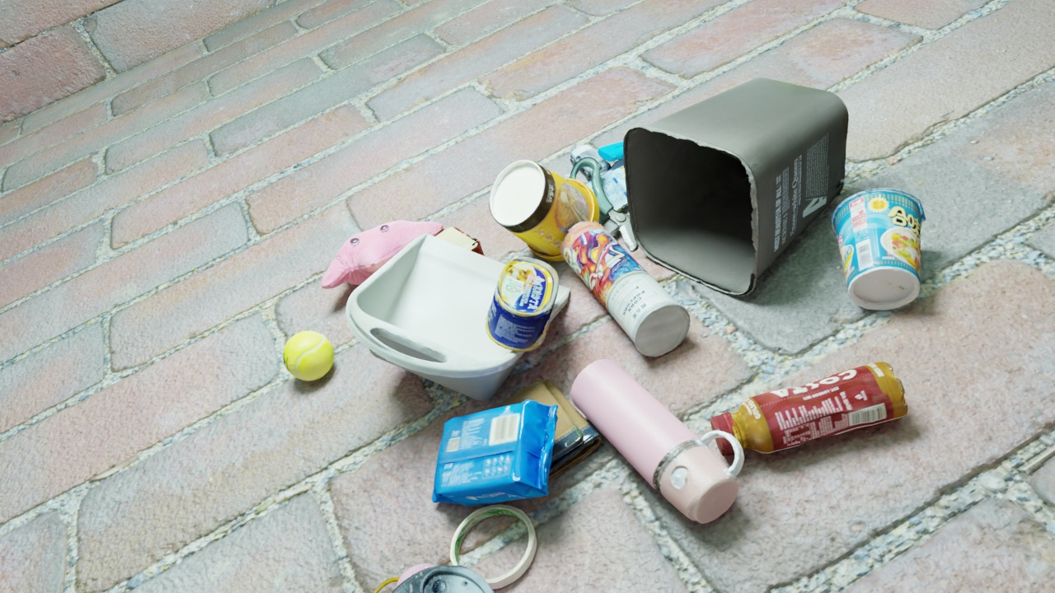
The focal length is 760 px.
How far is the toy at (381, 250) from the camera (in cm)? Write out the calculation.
Opposite edges: (322, 287), (424, 221)
Physical span across the view ≈ 17.9 cm
Span in pixels = √((424 - 322)² + (287 - 221)²) = 121 px
Depth = focal length × physical span / span in pixels = 760 × 17.9 / 121 = 112.4 cm
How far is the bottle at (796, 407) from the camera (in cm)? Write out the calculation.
Opposite edges: (713, 428), (898, 377)
Physical span across the view ≈ 18.5 cm
Span in pixels = √((898 - 713)² + (428 - 377)²) = 192 px
Depth = focal length × physical span / span in pixels = 760 × 18.5 / 192 = 73.2 cm
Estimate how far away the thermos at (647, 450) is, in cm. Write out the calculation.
Opposite edges: (583, 368), (736, 498)
Physical span across the view ≈ 19.9 cm
Span in pixels = √((736 - 583)² + (498 - 368)²) = 201 px
Depth = focal length × physical span / span in pixels = 760 × 19.9 / 201 = 75.2 cm
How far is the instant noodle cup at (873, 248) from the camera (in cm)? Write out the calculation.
Opposite edges: (878, 188), (878, 310)
Physical span across the view ≈ 13.5 cm
Span in pixels = 310 - 188 = 122 px
Depth = focal length × physical span / span in pixels = 760 × 13.5 / 122 = 84.1 cm
